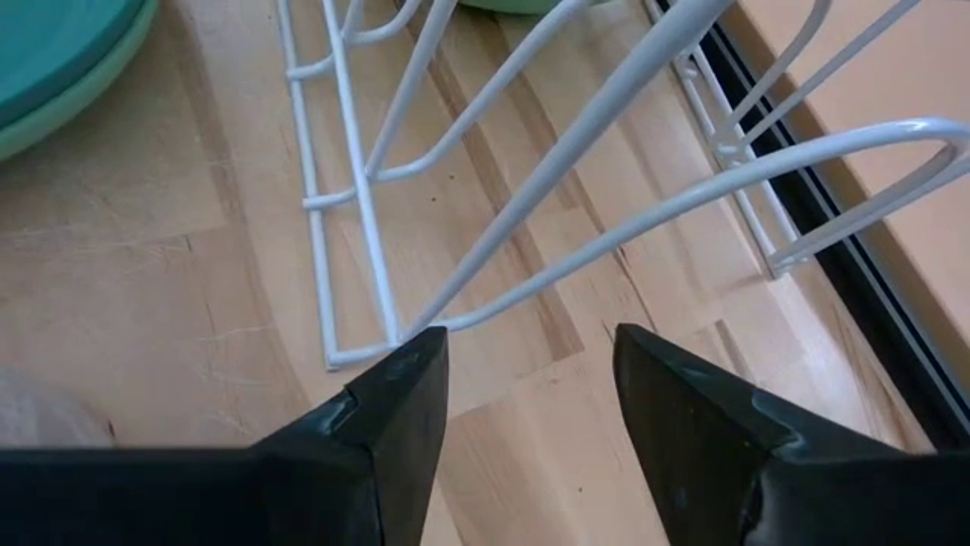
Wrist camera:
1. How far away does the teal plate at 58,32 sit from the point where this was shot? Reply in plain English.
I'd say 7.3 inches.
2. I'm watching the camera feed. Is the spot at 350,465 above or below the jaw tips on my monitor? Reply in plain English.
In the frame, the spot at 350,465 is below the jaw tips.
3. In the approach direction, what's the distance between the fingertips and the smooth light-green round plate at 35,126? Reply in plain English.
Something like 3.0 inches.
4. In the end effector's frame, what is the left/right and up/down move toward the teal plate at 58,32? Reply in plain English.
I'd say 6.8 inches to the left and 3.0 inches up.
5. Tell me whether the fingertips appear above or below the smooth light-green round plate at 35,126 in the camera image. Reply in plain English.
The fingertips appear below the smooth light-green round plate at 35,126 in the camera image.
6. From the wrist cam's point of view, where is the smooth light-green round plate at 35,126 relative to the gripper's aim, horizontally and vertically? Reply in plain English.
Shift it 6.4 inches to the left and 1.7 inches up.
